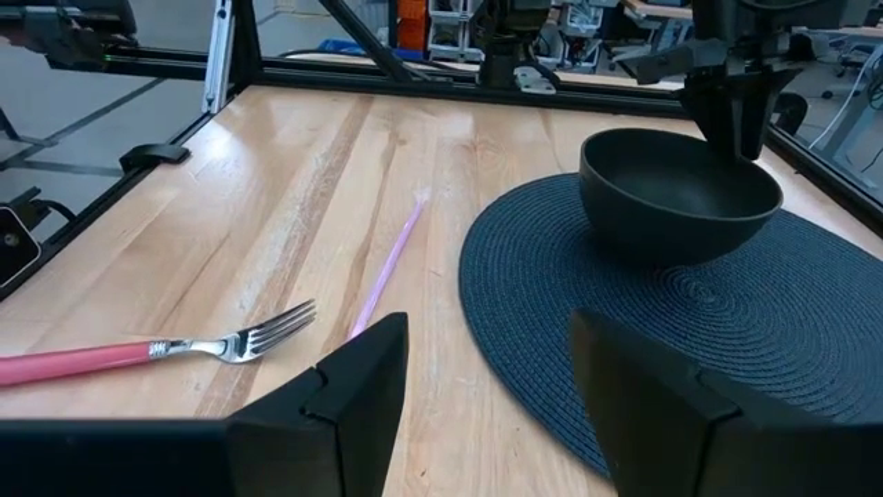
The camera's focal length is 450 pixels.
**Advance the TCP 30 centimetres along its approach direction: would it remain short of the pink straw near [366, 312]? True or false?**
false

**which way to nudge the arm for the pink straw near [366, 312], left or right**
That's left.

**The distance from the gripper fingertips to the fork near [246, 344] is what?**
22.1 centimetres from the fingertips.

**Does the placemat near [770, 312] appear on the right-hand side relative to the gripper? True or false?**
true

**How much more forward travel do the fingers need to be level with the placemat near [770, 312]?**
20.0 centimetres.

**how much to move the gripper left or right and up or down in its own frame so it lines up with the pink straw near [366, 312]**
Shift 6.3 centimetres to the left and 9.5 centimetres down.

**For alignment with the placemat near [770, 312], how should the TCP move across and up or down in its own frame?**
The in-plane displacement from the gripper axis to the placemat near [770, 312] amounts to 23.7 centimetres to the right and 10.6 centimetres down.

